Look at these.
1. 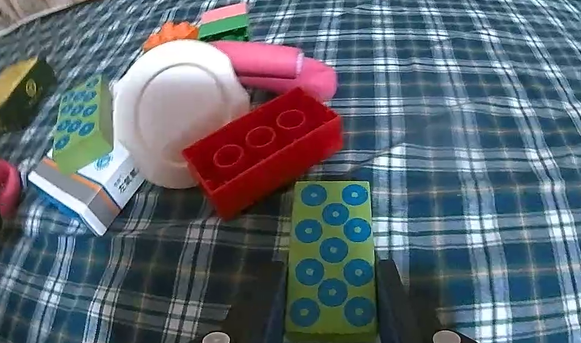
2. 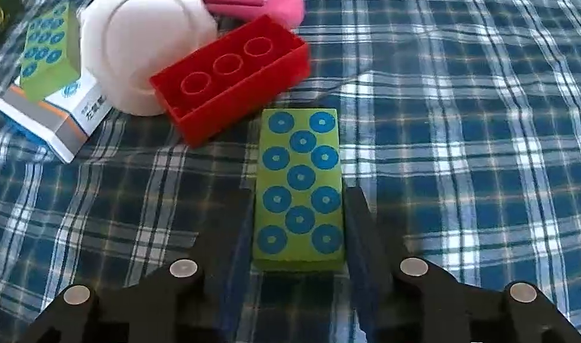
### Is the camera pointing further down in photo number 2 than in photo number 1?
Yes

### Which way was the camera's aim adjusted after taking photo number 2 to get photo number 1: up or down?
Up

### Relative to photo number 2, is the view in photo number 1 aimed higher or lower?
Higher

